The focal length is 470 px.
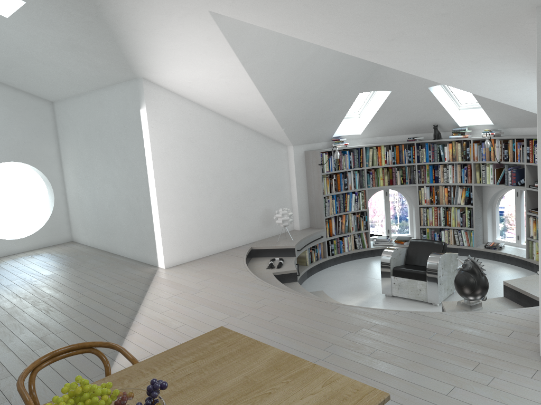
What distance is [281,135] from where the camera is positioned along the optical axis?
295 inches

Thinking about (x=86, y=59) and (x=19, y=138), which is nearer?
(x=86, y=59)

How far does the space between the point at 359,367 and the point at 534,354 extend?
1.29 metres

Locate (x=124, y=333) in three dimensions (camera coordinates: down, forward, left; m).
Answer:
(1.37, 4.43, 1.38)

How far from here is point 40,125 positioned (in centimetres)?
846

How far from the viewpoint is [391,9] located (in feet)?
11.4

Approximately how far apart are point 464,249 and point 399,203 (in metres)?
17.6

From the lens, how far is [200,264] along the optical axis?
6561mm

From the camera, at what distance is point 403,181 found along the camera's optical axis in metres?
8.50

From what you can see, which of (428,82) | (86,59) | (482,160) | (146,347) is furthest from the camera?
(482,160)

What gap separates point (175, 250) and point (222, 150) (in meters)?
1.66

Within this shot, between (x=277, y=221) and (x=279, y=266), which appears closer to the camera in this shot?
(x=279, y=266)

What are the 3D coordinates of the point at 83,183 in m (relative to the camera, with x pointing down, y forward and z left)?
(-0.09, 8.11, 3.24)

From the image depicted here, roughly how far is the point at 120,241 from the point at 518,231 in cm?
653

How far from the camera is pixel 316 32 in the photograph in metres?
4.04

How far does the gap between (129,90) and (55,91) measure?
6.96 feet

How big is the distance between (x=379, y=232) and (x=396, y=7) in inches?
890

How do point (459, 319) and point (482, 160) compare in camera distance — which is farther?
point (482, 160)

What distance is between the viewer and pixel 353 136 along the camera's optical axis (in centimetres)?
855

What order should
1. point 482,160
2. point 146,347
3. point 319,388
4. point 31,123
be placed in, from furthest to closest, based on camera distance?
point 31,123 → point 482,160 → point 146,347 → point 319,388

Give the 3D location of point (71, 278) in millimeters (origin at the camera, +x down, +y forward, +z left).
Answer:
(1237, 6408, 2729)

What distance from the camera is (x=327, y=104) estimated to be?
278 inches

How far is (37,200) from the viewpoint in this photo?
14.9 m
